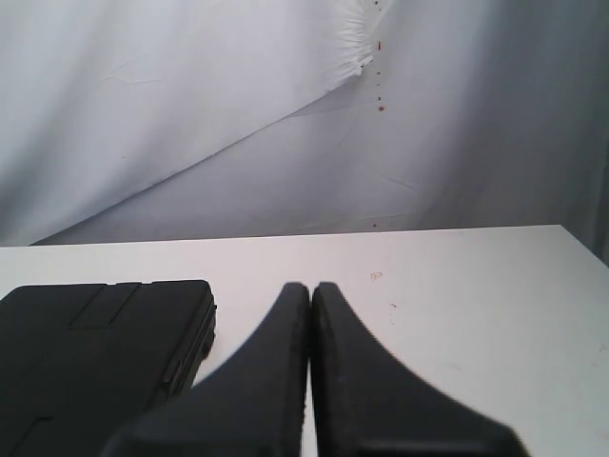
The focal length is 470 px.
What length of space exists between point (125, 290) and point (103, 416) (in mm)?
180

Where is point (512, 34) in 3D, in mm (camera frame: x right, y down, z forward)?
(367, -307, 832)

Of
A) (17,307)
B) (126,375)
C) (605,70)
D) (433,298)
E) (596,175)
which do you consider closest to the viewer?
(126,375)

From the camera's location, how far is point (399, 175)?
93.8cm

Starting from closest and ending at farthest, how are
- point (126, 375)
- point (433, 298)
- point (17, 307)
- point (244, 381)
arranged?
1. point (244, 381)
2. point (126, 375)
3. point (17, 307)
4. point (433, 298)

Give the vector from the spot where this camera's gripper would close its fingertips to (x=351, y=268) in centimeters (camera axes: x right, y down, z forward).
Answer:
(6.2, 4.3, 49.6)

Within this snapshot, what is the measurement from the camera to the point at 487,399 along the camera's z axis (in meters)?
0.404

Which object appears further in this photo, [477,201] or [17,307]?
[477,201]

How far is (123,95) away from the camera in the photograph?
882 millimetres

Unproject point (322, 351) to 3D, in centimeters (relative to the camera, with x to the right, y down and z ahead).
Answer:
(0.4, 2.7, 8.9)

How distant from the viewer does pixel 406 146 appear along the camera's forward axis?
3.003 feet

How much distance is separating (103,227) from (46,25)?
15.79 inches

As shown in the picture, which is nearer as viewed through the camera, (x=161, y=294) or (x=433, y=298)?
(x=161, y=294)

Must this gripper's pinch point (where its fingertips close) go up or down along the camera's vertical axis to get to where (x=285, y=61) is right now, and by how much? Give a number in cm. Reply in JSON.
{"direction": "up", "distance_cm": 30.1}

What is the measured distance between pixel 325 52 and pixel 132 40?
345mm

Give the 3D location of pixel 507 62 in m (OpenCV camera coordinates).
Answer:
(0.366, -0.264, 0.849)

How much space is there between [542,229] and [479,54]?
346 mm

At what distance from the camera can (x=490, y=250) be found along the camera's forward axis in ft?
2.080

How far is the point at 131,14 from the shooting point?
2.713 feet

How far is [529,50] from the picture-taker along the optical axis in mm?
840

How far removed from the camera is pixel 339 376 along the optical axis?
7.3 centimetres

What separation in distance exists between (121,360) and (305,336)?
34.0cm

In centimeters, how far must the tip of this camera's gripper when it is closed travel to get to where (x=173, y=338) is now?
32.3

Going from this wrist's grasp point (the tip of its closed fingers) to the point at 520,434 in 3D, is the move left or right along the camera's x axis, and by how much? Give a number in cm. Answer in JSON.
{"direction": "right", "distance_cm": 16.8}

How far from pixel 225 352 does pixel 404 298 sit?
0.692 feet

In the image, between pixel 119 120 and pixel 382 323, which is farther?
pixel 119 120

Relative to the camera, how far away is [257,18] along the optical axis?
2.701 ft
